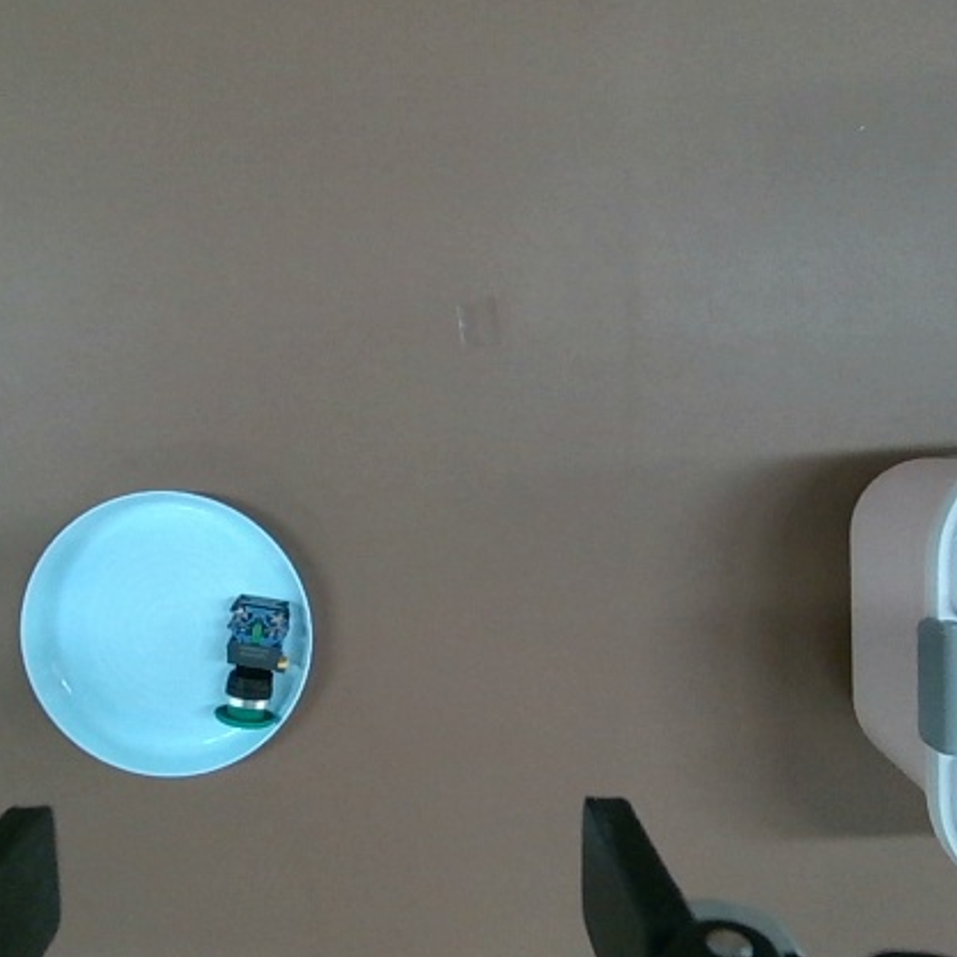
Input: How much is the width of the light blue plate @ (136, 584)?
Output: It measures about 184 mm.
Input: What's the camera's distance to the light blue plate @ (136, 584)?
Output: Estimated at 572 mm.
